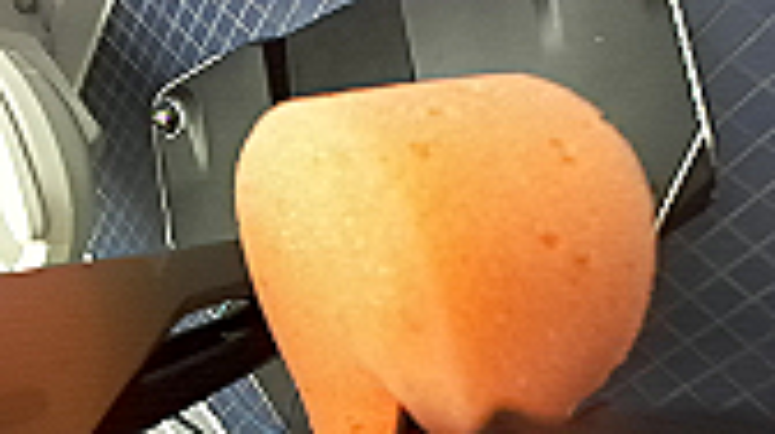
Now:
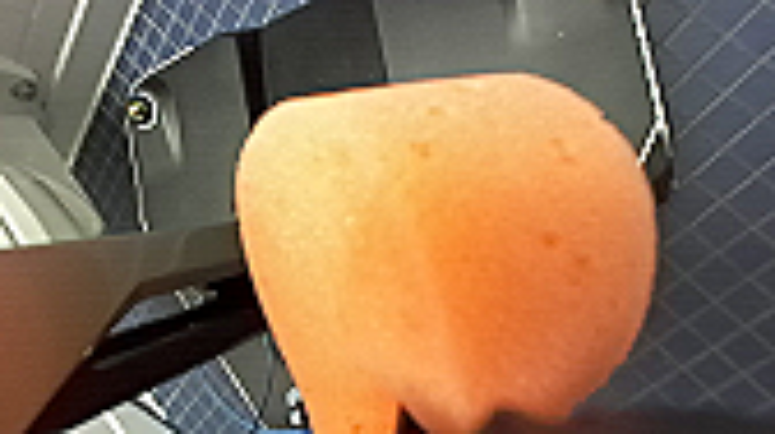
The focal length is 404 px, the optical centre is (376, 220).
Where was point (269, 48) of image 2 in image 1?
[296, 55]
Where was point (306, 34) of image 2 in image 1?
[332, 40]
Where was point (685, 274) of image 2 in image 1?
[721, 278]
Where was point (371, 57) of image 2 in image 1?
[398, 59]
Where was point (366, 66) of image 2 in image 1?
[393, 68]
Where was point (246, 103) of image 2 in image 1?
hidden
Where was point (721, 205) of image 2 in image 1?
[761, 206]
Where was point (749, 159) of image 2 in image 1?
out of view
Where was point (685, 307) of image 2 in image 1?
[722, 311]
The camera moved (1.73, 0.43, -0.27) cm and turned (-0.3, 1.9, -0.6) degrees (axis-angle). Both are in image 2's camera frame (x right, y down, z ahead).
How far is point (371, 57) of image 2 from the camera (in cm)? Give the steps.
In image 1: (398, 59)
Lens distortion: small
Without the rotation = (398, 59) rotated by (0.3, -1.9, 0.6) degrees = (386, 57)
Shift in x = 386 - 371 = 15 px
Pixels from centre = 386 - 376 = 10 px
Depth = (focal length × move right - pixels from centre × move ahead) / shift = (404 × 1.73 - 10 × (-0.27)) / 15 = (698.92 - (-2.7)) / 15 = 701.62 / 15 = 46.8 cm
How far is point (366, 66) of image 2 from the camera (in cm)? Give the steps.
In image 1: (393, 68)
Lens distortion: small
Without the rotation = (393, 68) rotated by (0.3, -1.9, 0.6) degrees = (381, 66)
Shift in x = 381 - 366 = 15 px
Pixels from centre = 381 - 376 = 5 px
Depth = (focal length × move right - pixels from centre × move ahead) / shift = (404 × 1.73 - 5 × (-0.27)) / 15 = (698.92 - (-1.35)) / 15 = 700.27 / 15 = 46.7 cm
